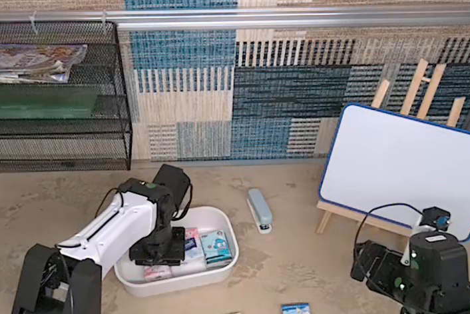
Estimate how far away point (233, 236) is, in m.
1.013
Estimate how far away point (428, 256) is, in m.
0.626
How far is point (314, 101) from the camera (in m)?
1.149
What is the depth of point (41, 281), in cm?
58.9
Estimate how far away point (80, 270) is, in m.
0.581
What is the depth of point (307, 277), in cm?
103.6
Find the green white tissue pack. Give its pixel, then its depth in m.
(216, 245), 1.042 m
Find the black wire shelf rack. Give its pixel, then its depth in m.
(102, 143), 1.214 m
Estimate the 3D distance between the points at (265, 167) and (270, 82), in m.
0.229
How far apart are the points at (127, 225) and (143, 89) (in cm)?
51.3
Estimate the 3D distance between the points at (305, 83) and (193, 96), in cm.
24.7
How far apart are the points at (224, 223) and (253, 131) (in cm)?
28.3
